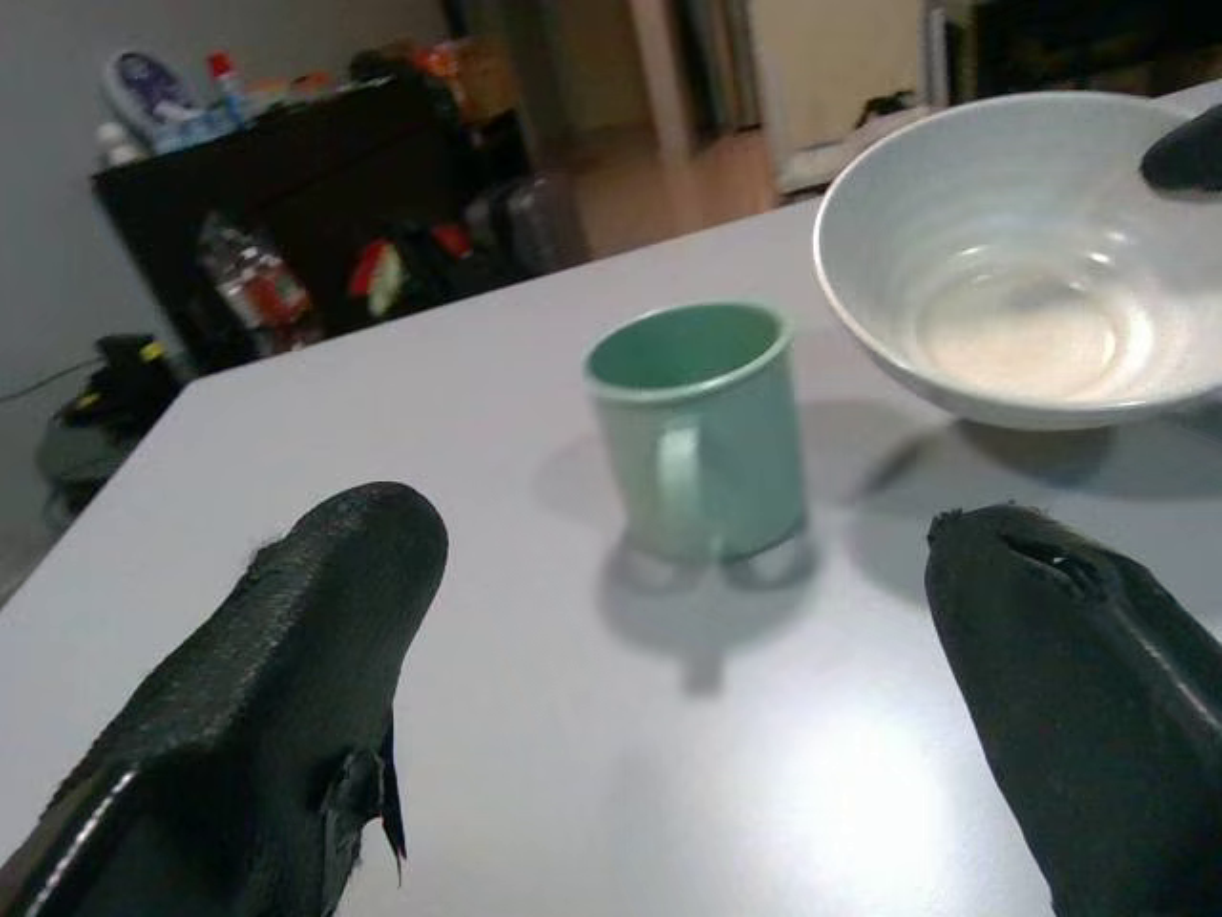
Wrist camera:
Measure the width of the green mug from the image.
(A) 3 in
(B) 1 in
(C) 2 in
A
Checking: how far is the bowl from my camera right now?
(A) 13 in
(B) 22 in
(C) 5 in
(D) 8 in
A
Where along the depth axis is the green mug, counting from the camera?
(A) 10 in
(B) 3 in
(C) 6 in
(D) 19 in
A
